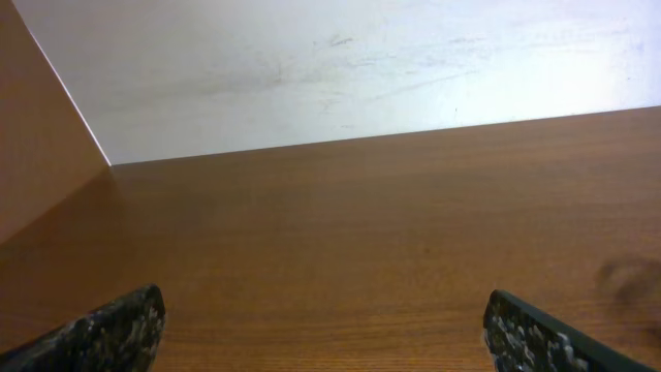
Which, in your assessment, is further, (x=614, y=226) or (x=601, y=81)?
(x=601, y=81)

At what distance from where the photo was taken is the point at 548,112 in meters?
0.571

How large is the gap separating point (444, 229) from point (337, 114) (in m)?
0.319

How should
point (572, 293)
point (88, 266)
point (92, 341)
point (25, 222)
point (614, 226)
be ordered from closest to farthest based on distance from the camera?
1. point (92, 341)
2. point (572, 293)
3. point (614, 226)
4. point (88, 266)
5. point (25, 222)

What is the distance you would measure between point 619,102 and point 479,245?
440 millimetres

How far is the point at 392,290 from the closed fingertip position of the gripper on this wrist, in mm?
228

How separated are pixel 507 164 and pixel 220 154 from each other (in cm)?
50.2

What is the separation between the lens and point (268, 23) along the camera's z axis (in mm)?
536

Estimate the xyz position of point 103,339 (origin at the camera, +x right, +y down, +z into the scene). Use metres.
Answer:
(-0.048, 0.032, 0.070)

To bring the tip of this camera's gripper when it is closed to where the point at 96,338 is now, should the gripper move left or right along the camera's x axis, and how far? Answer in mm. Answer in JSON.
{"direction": "left", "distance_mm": 47}

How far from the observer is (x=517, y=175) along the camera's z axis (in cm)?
43.6

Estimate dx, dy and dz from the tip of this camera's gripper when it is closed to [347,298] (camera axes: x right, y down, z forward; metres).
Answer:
(0.016, 0.069, 0.213)

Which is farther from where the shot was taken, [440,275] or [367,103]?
[367,103]

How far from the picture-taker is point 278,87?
59.0 centimetres

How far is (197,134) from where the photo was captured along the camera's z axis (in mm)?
653

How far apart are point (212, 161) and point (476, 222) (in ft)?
1.559

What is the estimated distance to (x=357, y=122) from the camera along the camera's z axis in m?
0.611

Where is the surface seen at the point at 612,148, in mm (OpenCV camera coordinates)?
(388, -53, 456)

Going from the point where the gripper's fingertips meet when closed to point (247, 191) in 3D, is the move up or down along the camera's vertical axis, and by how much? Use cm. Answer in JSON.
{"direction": "up", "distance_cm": 2.6}

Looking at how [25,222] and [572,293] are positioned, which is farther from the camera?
[25,222]

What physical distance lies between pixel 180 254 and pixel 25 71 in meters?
0.451

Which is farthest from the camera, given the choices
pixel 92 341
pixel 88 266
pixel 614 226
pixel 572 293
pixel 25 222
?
pixel 25 222

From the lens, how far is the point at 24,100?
0.545 metres

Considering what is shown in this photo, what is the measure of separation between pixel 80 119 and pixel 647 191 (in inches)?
35.35

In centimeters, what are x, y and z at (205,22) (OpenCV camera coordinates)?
(-20.6, -26.9, 54.4)

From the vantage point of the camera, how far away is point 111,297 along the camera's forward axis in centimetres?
35.7

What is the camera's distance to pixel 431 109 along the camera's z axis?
58.6cm
